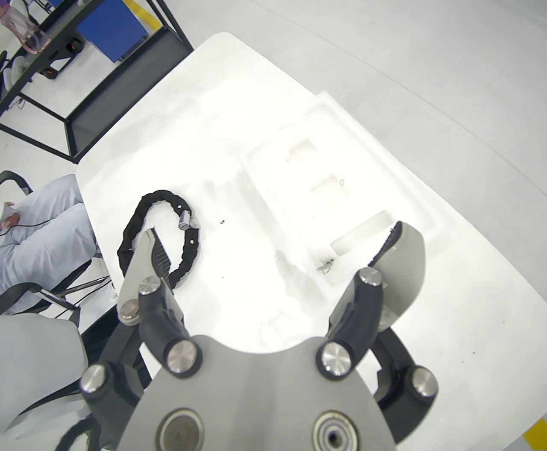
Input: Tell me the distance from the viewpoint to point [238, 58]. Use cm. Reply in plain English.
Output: Point [238, 58] lies at roughly 49.7cm from the camera.
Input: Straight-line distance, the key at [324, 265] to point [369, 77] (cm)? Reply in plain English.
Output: Going straight from the key at [324, 265] to point [369, 77] covers 124.6cm.
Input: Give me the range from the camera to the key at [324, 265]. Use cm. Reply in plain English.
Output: From the viewpoint of this photo, the key at [324, 265] is 30.1cm away.
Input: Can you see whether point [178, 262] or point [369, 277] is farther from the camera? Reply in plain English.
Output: Looking at point [178, 262] and point [369, 277], the one further back is point [178, 262].
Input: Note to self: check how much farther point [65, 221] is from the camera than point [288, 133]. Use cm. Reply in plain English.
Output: Compared with point [288, 133], point [65, 221] is farther from the lens by 27.7cm.
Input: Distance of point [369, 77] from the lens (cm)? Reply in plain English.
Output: From the look of it, point [369, 77] is 109.1cm from the camera.
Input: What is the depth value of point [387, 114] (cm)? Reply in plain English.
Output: The camera sees point [387, 114] at a depth of 100.9cm.
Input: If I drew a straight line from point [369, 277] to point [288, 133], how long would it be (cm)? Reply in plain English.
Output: Measured point to point, point [369, 277] and point [288, 133] are 34.0cm apart.
